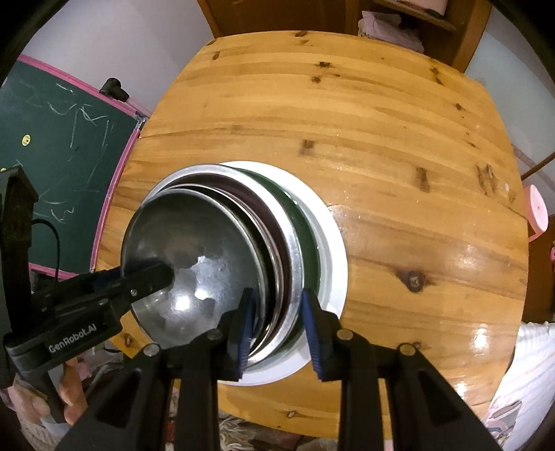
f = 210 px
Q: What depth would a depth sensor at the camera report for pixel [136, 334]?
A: About 21.7 cm from the camera.
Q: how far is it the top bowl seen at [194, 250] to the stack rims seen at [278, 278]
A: It comes to 6.2 cm.
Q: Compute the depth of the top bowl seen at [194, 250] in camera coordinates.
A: I'd say 13.8 cm.
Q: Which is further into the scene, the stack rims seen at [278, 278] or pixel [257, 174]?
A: Pixel [257, 174] is more distant.
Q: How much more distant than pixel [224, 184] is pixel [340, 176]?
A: Pixel [340, 176] sits 7.5 cm further back.
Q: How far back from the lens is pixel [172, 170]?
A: Roughly 25.0 cm.
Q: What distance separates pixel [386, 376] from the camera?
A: 6.5 cm.
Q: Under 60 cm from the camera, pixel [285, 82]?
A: yes
